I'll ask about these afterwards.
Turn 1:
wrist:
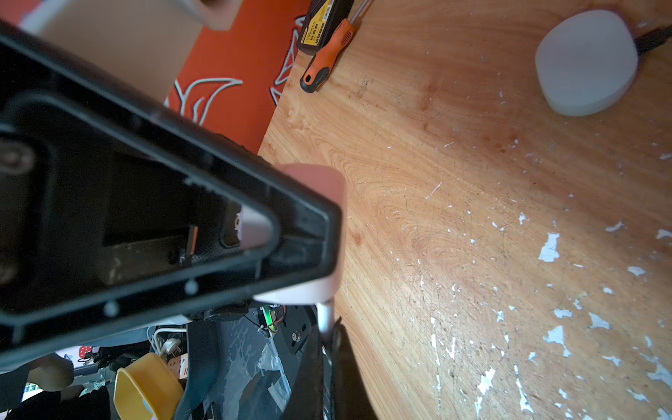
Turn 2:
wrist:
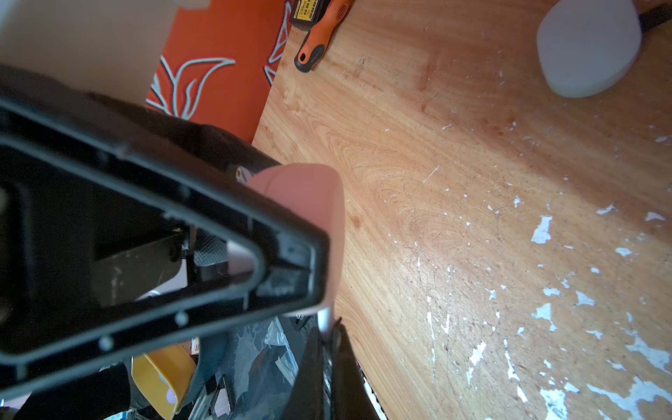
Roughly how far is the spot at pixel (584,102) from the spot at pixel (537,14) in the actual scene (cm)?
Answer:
7.4 cm
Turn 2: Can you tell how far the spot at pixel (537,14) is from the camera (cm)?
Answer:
18.0 cm
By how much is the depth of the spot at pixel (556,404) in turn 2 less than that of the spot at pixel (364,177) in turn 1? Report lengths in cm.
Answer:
13.8 cm
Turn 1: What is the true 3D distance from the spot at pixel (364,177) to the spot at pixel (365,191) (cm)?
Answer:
1.7 cm
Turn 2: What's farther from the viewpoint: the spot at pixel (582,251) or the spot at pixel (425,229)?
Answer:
The spot at pixel (425,229)
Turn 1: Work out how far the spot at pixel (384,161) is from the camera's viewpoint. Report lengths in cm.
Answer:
28.1 cm
